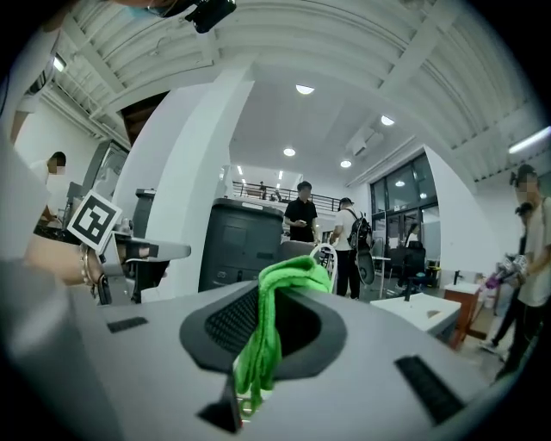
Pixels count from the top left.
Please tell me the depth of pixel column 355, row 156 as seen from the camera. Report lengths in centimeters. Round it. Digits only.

441

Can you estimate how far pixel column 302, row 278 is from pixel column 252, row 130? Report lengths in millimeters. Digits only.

5698

